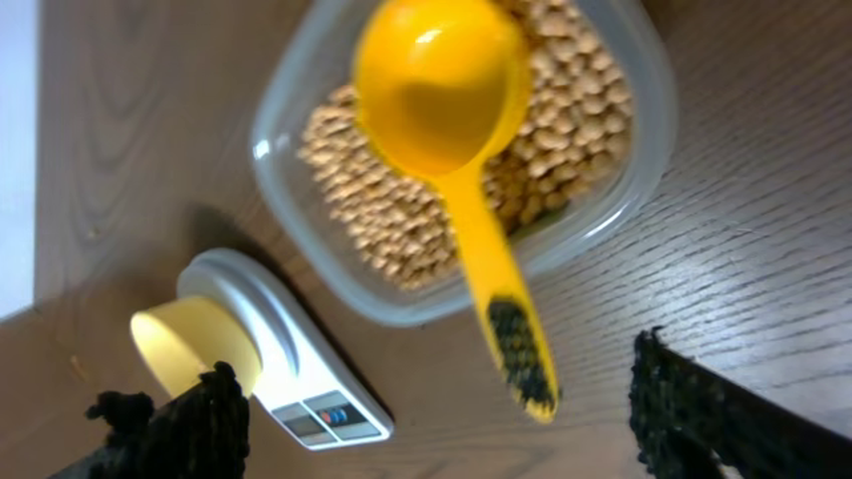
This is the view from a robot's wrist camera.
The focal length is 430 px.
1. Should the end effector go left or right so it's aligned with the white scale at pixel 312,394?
left
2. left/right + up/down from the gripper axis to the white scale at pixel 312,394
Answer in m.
0.099 metres to the left / 0.214 metres down
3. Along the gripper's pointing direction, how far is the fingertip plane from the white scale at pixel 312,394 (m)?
0.217 metres
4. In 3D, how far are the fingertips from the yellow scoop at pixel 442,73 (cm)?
11.5 centimetres
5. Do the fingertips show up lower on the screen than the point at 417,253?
yes
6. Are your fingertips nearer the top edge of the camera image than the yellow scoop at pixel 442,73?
no
